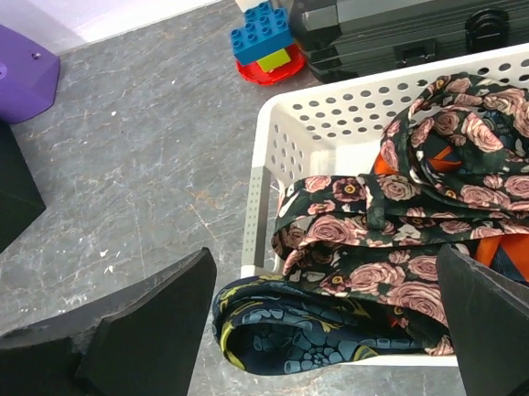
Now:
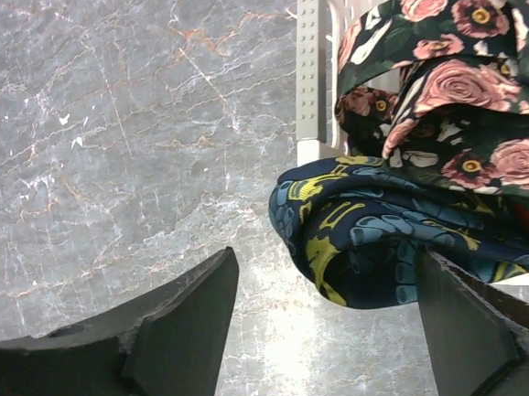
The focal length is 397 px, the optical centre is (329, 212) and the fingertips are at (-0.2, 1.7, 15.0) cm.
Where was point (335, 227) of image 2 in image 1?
[237, 315]
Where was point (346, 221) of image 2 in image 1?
[245, 311]
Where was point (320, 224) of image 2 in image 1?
[231, 313]
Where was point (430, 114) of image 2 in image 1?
[316, 248]
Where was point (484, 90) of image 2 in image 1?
[342, 233]
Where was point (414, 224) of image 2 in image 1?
[288, 314]
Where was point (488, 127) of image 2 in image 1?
[357, 256]
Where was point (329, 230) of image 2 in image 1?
[234, 316]
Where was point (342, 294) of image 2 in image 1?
[242, 361]
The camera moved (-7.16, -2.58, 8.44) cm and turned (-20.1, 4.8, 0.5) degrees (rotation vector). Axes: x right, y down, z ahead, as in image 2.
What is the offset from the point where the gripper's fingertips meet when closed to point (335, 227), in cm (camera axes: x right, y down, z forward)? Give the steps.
Match in image 1: (237, 315)
Lens distortion: small
With the camera's turn undone = (237, 315) rotated by (20.1, -4.8, -0.5) degrees = (204, 175)
Parallax in x = 204 - 335 = -131 px
Pixels from centre = 204 - 329 = -125 px
Depth = (focal length × move right - pixels from centre × move ahead) / parallax = (397 × (-7.16) - (-125) × 8.44) / (-131) = (-2842.52 - (-1055)) / (-131) = -1787.52 / (-131) = 13.6 cm
Right of the camera = (x - centre x) × depth / focal length = (335 - 329) × 13.6 / 397 = 0.2 cm
Down from the camera = (y - centre y) × depth / focal length = (227 - 212) × 13.6 / 397 = 0.5 cm
Offset = (right, down, depth) - fingertips = (0.2, 0.5, 13.6) - (-0.2, 1.7, 15.0) = (0.4, -1.2, -1.4) cm
Is that point where the fingertips would close? maybe
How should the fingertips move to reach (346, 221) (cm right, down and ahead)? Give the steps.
Match in image 1: (245, 311)
Lens distortion: small
With the camera's turn undone = (245, 311) rotated by (20.1, -4.8, -0.5) degrees = (212, 171)
Parallax in x = 212 - 346 = -134 px
Pixels from centre = 212 - 329 = -117 px
Depth = (focal length × move right - pixels from centre × move ahead) / parallax = (397 × (-7.16) - (-117) × 8.44) / (-134) = (-2842.52 - (-987.48)) / (-134) = -1855.04 / (-134) = 13.8 cm
Right of the camera = (x - centre x) × depth / focal length = (346 - 329) × 13.8 / 397 = 0.6 cm
Down from the camera = (y - centre y) × depth / focal length = (221 - 212) × 13.8 / 397 = 0.3 cm
Offset = (right, down, depth) - fingertips = (0.6, 0.3, 13.8) - (-0.2, 1.7, 15.0) = (0.8, -1.4, -1.2) cm
Is that point where the fingertips would close? maybe
